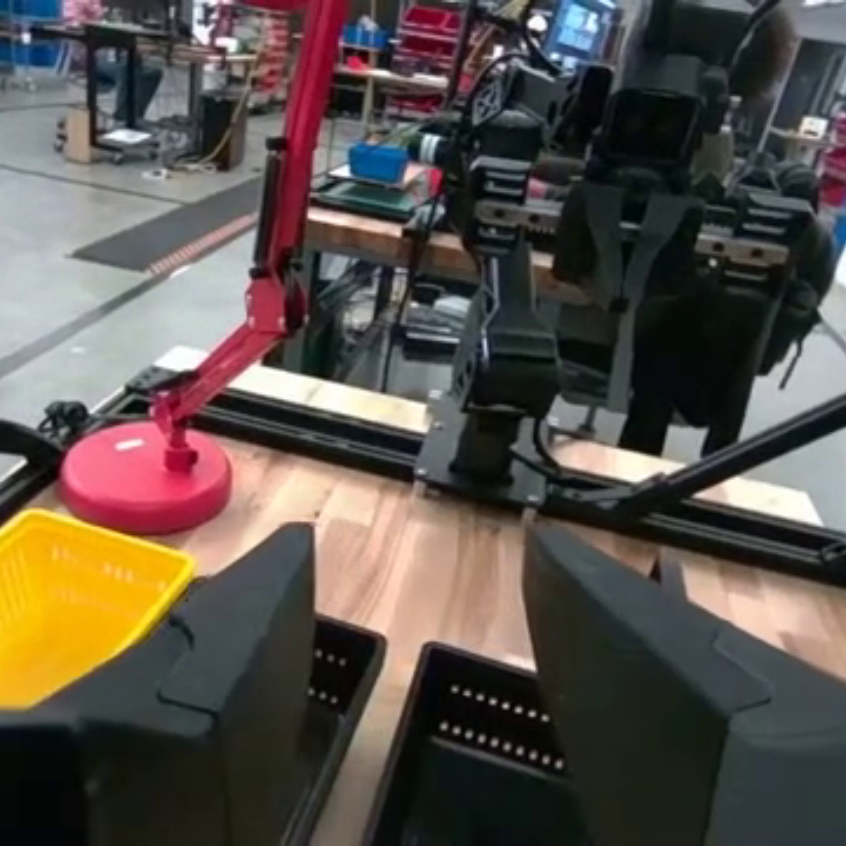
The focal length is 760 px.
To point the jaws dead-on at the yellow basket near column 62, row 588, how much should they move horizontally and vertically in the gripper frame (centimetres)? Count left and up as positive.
19.3, -19.2

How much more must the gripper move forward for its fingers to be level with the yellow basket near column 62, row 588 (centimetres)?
30.1

